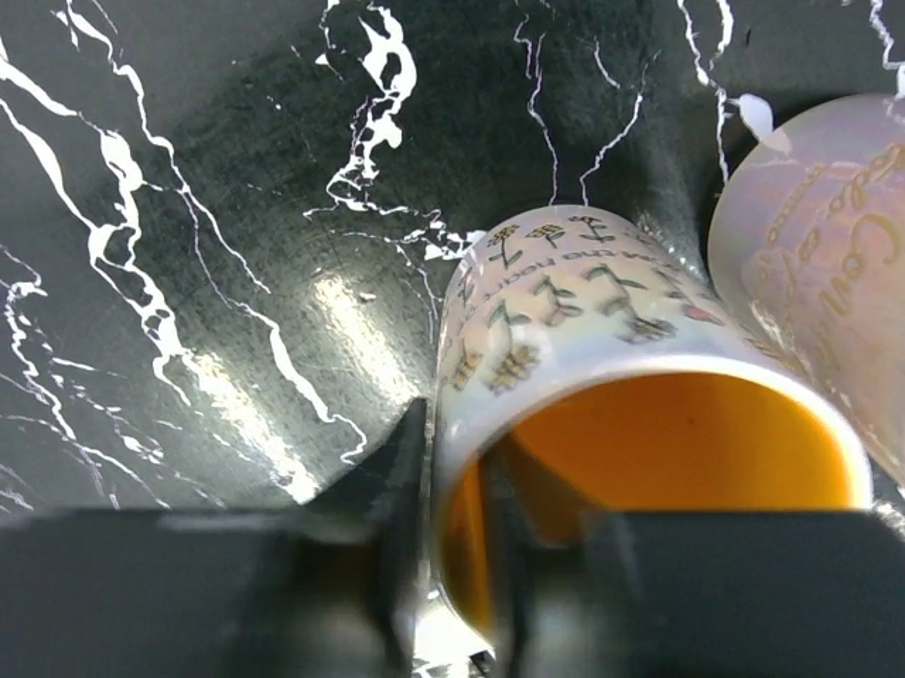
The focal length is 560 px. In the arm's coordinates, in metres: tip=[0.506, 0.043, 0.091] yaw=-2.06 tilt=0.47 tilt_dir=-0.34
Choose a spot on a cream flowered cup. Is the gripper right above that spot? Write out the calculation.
Cream flowered cup: pixel (596, 373)
Going straight down, the gripper lands at: (451, 417)
Error right in the picture: about 0.028 m
Error up in the picture: about 0.034 m
Picture right, in the arm's axes = (cos(yaw), sin(yaw)) = (cos(-2.06), sin(-2.06)) = (-0.470, -0.883)
Picture up, in the arm's axes = (-sin(yaw), cos(yaw)) = (0.883, -0.470)
Move = error right * picture right + error up * picture up = 0.028 * (-0.470, -0.883) + 0.034 * (0.883, -0.470) = (0.017, -0.041) m
New position = tip + move = (0.506, 0.043) + (0.017, -0.041) = (0.523, 0.002) m
Distance to move = sqrt(0.017^2 + (-0.041)^2) = 0.044 m
Lined up (within 0.02 m)? 0.044 >= 0.02, so no
